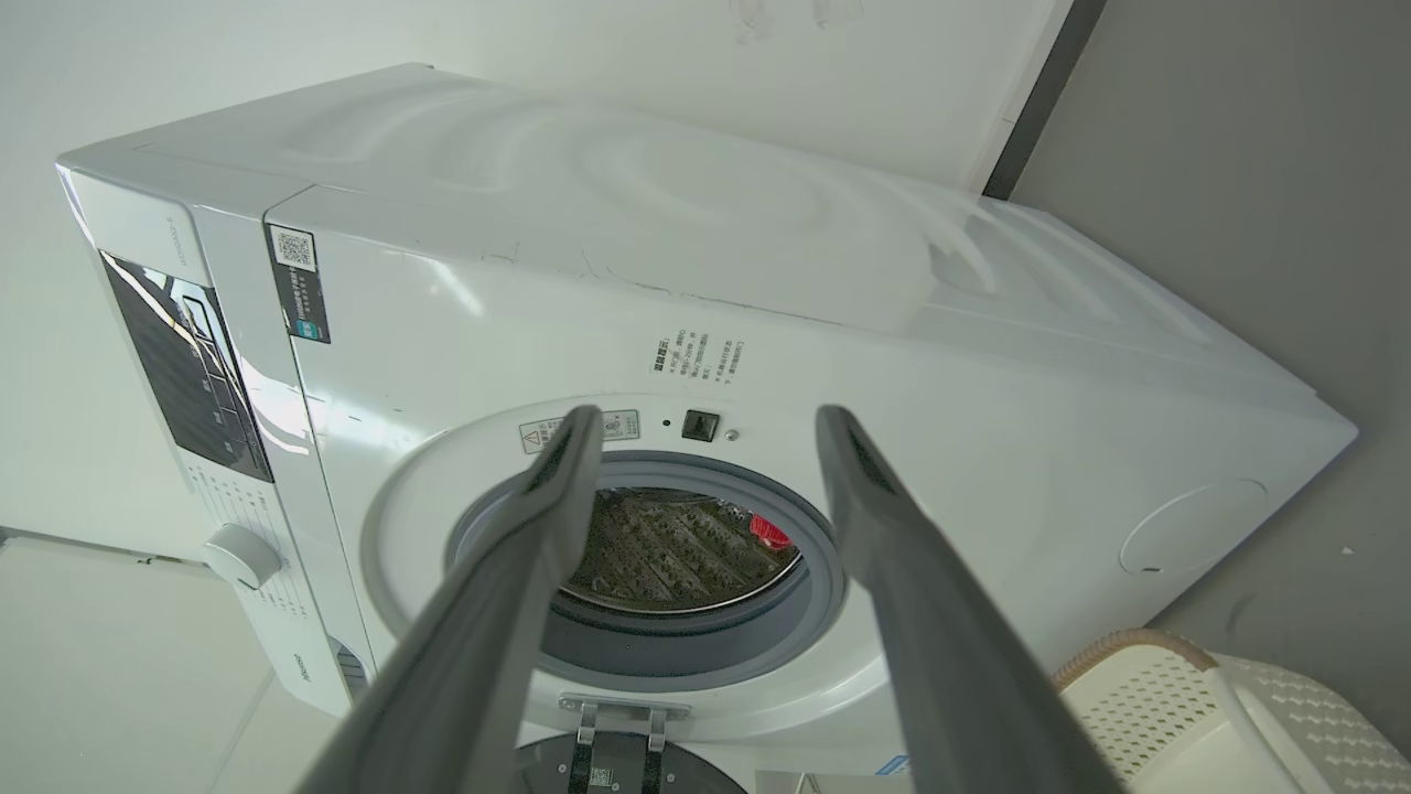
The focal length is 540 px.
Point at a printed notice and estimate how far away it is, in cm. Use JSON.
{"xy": [698, 356], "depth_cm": 30.8}
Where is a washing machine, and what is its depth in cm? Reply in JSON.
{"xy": [423, 255], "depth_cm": 27.3}
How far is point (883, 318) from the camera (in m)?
0.321
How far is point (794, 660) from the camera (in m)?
0.548
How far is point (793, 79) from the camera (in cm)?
74.8
